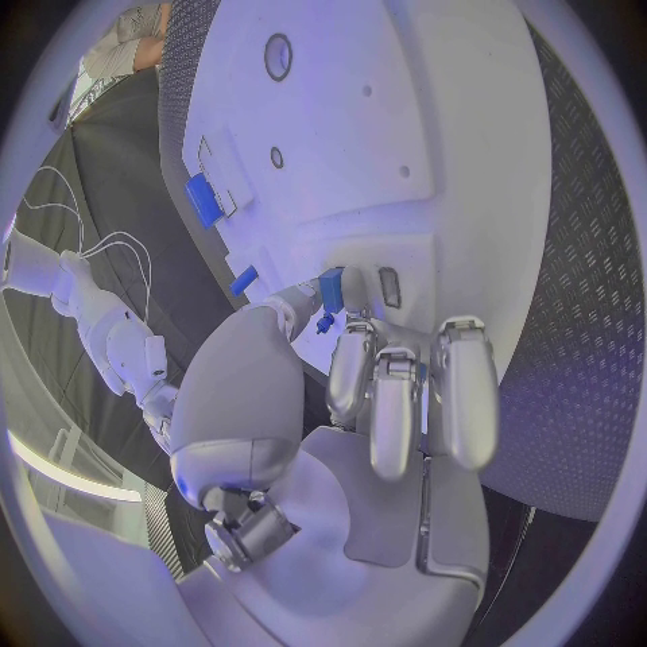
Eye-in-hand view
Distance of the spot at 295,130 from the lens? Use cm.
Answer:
approx. 7.6 centimeters
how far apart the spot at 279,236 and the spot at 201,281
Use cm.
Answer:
approx. 106.0 centimeters
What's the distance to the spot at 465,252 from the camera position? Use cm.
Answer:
approx. 6.7 centimeters
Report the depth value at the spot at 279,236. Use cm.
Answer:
approx. 16.0 centimeters
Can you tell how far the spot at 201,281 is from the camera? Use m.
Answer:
approx. 0.937 meters
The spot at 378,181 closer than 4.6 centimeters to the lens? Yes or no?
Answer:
no
